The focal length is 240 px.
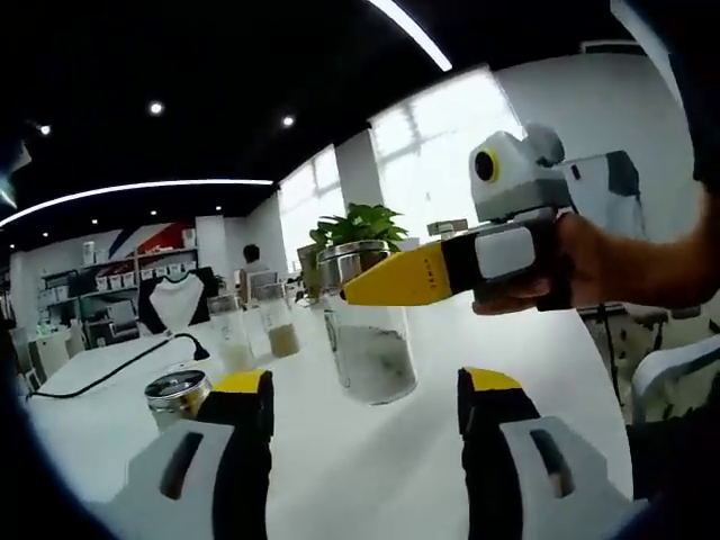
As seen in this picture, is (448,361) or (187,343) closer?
(448,361)

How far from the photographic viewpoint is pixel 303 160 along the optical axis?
11.684 ft

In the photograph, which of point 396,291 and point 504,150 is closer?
point 396,291

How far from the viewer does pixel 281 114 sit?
247.2 cm

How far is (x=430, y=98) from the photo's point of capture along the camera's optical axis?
2.104 metres

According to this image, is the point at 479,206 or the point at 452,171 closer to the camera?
the point at 479,206

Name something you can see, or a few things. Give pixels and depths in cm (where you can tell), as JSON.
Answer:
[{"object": "black cable", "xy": [116, 370]}, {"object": "white table", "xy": [416, 473]}, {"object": "small silver-lidded bottle", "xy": [179, 394]}, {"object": "potted plant", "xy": [359, 232], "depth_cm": 85.0}]

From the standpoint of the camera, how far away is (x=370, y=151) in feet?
8.895

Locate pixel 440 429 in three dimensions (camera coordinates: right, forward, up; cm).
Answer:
(5.5, 14.1, -12.0)

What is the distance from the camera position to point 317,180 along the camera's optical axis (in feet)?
11.296

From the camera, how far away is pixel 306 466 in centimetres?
11.9

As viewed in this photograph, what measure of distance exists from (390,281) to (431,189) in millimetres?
2485

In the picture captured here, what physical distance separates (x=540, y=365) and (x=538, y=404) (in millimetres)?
65

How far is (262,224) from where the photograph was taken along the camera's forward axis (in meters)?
4.679

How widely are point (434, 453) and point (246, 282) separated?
2.605 metres

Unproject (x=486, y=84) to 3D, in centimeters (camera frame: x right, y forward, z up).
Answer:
(124.1, 166.7, 191.0)

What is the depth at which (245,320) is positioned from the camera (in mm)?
781

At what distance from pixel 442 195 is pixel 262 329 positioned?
7.186 ft
